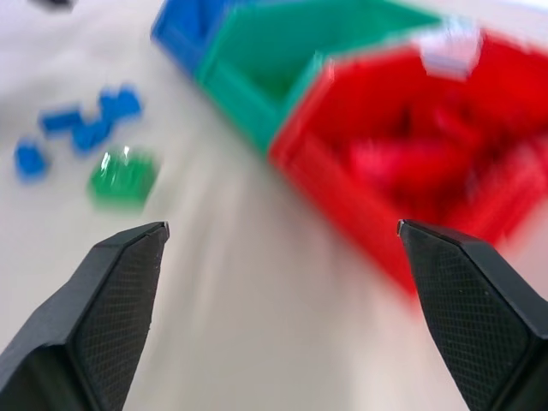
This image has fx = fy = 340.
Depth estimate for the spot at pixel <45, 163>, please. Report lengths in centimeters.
Roughly 24.1 centimeters from the viewpoint.
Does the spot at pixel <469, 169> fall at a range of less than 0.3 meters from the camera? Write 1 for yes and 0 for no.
1
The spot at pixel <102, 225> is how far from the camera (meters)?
Somewhere near 0.204 meters.
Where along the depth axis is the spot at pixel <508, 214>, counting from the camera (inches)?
6.1 inches.
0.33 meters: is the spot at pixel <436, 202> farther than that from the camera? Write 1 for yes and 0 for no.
0
